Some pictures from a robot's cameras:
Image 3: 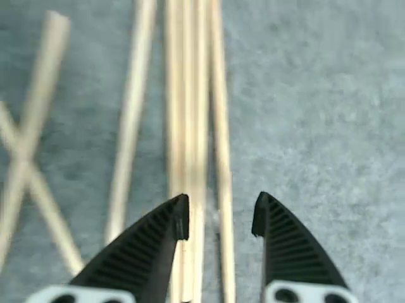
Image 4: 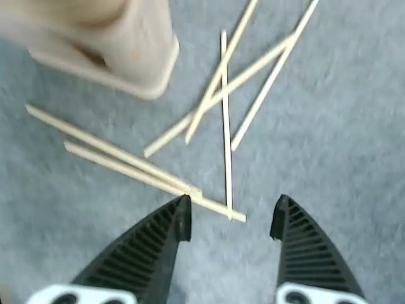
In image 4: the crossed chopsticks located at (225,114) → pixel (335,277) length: 22.4 cm.
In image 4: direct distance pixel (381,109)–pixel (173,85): 22.2 cm.
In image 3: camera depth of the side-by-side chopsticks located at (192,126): 15.2 cm.
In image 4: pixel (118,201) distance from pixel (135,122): 8.2 cm.
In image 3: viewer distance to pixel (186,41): 15.1 cm.
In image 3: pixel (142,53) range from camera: 15.1 cm.
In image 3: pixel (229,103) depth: 15.4 cm.
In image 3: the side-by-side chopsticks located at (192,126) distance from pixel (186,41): 4.5 cm.
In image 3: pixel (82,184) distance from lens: 14.9 cm.
